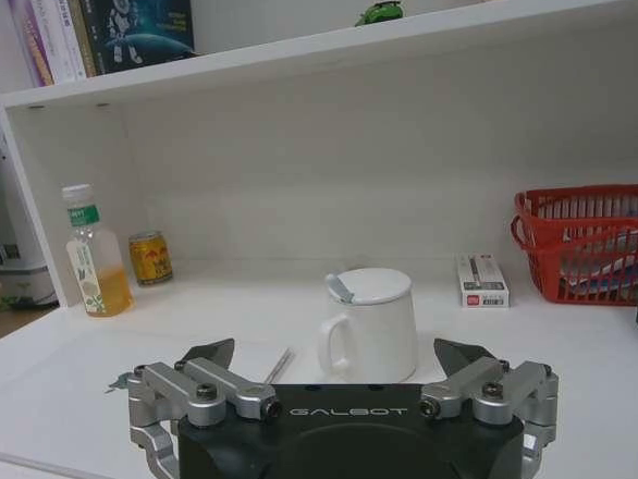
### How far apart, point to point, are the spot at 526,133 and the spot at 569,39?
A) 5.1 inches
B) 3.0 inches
A)

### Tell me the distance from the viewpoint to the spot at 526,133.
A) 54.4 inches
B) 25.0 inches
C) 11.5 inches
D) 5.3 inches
B)

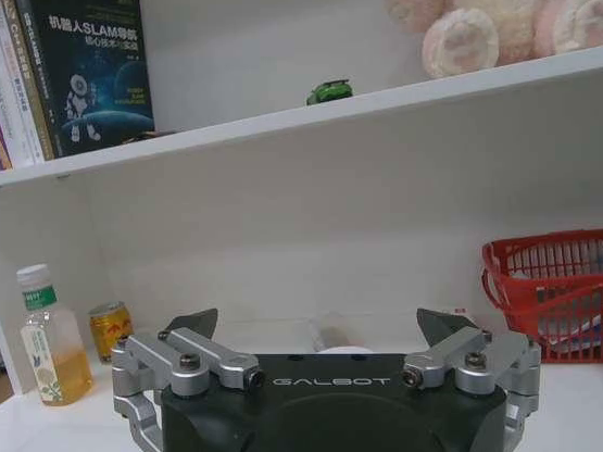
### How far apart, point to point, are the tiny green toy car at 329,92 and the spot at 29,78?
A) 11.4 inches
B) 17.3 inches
B)

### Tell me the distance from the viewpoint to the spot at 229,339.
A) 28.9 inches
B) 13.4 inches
A)

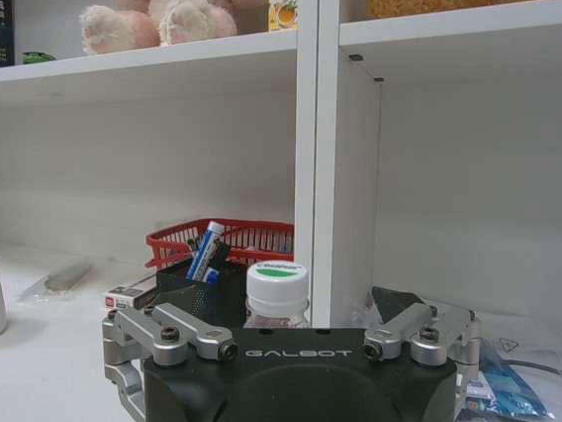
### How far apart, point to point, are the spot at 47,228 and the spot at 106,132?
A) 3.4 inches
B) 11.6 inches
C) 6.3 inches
B)

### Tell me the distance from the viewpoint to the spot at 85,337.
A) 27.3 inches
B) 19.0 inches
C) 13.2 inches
B)

